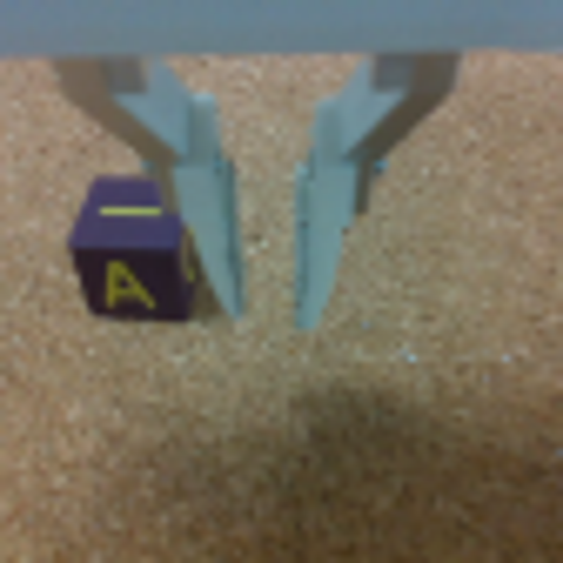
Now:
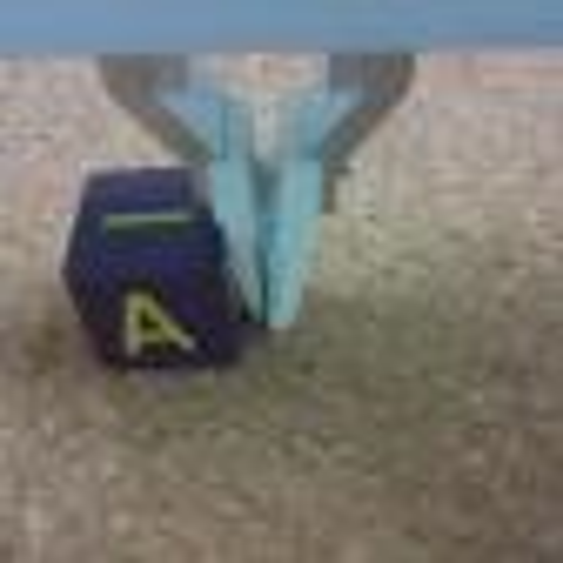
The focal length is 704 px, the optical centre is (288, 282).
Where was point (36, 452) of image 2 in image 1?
out of view
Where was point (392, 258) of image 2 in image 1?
hidden
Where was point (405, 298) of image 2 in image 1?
hidden
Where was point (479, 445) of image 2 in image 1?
[183, 351]
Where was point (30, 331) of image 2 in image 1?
out of view
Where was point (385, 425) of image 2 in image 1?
[124, 337]
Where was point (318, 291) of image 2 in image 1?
hidden
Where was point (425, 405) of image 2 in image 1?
[156, 325]
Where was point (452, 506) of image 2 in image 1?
[149, 386]
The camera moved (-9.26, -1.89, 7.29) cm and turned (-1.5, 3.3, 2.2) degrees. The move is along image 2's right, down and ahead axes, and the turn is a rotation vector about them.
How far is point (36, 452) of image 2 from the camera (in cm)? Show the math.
Same point in image 1: out of view, so can't triangulate
Estimated depth ≈ 16.1 cm
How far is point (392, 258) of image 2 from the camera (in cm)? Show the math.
Same point in image 1: hidden, so can't triangulate
Estimated depth ≈ 20.3 cm
